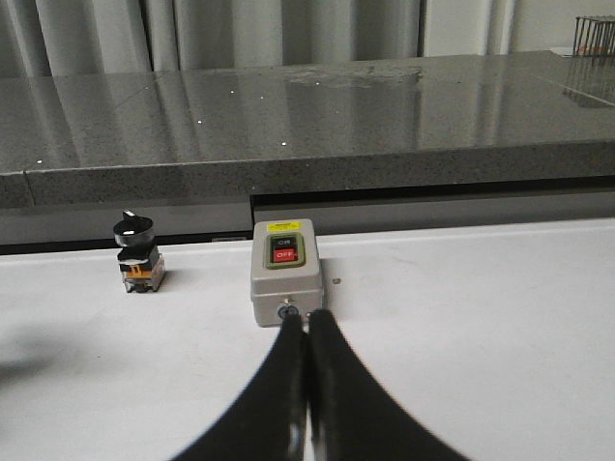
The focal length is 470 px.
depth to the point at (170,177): 487 mm
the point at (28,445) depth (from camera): 309 mm
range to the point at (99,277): 477 mm
